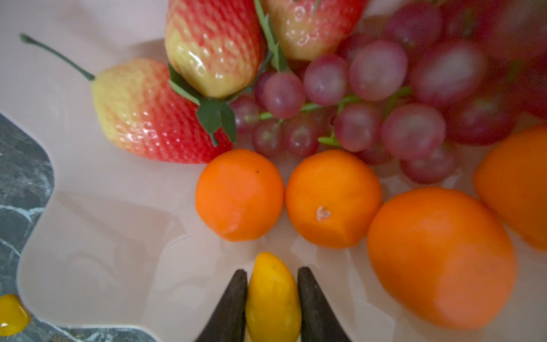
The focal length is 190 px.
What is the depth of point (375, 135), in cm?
7.0
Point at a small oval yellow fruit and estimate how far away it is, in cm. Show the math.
Position in the image: (272, 309)
Edges: (247, 297), (298, 297)
Size in pixels = 298 - 247 = 51 px
True size ≈ 2.1 cm
Distance from the camera = focal length × true size / size in pixels = 190 × 2.1 / 51 = 7.8 cm
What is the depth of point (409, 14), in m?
0.062
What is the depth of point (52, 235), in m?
0.083
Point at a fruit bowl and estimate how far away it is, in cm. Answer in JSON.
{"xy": [124, 260], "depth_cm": 9.2}
